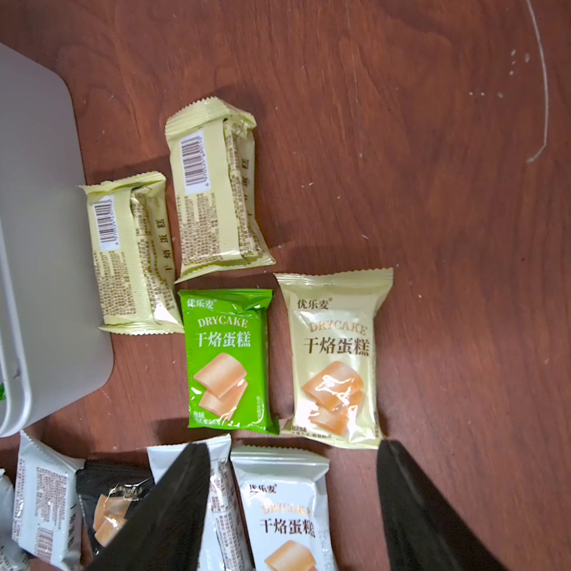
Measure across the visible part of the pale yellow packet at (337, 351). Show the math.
Actual span ≈ 7.8 cm
Edges: (334, 274), (342, 447)
Span in pixels = √((342 - 334)² + (447 - 274)²) = 173 px
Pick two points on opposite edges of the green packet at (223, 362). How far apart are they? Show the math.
Actual span ≈ 4.3 cm
Edges: (187, 364), (267, 360)
Span in pixels = √((267 - 187)² + (364 - 360)²) = 80 px
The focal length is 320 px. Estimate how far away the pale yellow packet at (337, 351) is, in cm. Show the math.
Depth = focal length · actual span / span in pixels = 320 · 7.8 / 173 = 14.4 cm
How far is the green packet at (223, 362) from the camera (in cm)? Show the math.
Depth = focal length · actual span / span in pixels = 320 · 4.3 / 80 = 17.2 cm
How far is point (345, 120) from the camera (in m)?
0.155
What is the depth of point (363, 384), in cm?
14.5
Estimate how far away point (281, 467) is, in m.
0.163
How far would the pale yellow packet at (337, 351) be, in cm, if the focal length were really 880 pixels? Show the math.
Depth = focal length · actual span / span in pixels = 880 · 7.8 / 173 = 39.7 cm
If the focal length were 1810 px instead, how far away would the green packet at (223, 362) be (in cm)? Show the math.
Depth = focal length · actual span / span in pixels = 1810 · 4.3 / 80 = 97.3 cm
